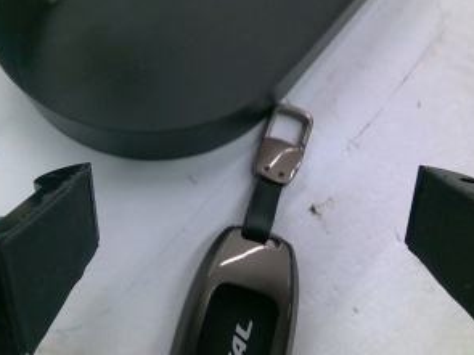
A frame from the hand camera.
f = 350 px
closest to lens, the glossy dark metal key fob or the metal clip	the glossy dark metal key fob
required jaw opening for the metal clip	2 cm
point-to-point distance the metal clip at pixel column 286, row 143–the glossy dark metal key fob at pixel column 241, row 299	7 cm
